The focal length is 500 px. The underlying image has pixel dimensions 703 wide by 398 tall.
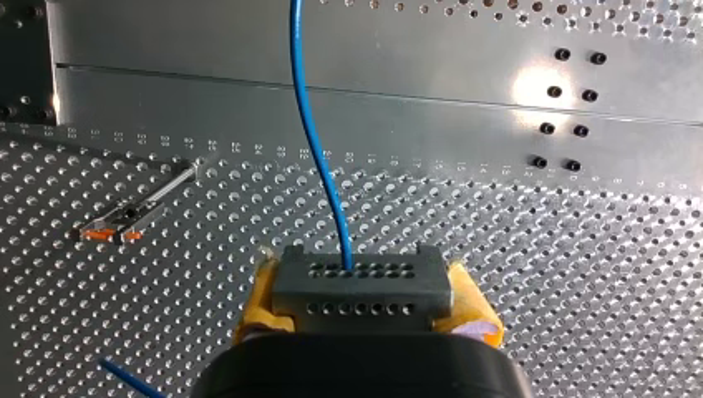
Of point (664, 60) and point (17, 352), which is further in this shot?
point (17, 352)

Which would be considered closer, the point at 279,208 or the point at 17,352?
the point at 279,208

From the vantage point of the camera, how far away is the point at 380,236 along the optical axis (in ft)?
1.516

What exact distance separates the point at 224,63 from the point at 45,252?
0.247 metres

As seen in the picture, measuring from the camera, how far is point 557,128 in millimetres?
431

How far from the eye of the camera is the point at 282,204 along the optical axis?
1.483 ft

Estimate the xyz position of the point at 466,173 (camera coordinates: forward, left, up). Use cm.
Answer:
(44.3, -10.0, 3.5)

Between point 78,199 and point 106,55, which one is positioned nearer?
point 106,55

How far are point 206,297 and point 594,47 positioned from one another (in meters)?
0.408

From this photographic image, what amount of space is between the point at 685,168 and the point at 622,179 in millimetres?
55

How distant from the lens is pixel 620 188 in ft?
1.469

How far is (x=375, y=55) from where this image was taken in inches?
16.21

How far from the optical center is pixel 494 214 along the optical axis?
457 mm

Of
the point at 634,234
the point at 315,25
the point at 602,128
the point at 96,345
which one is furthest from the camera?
the point at 96,345

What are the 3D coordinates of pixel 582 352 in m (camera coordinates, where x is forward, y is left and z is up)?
(0.501, -0.229, -0.139)

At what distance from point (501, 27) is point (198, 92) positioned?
256 mm

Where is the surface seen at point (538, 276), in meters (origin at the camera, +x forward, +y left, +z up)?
(0.475, -0.175, -0.060)

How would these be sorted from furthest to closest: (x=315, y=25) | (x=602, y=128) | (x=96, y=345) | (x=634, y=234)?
(x=96, y=345) > (x=634, y=234) > (x=602, y=128) > (x=315, y=25)

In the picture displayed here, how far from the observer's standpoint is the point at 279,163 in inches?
17.34

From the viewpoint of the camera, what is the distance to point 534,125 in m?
0.430

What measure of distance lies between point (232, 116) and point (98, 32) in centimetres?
12.3

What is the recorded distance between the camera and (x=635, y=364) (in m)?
0.505

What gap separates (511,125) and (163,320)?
1.224ft
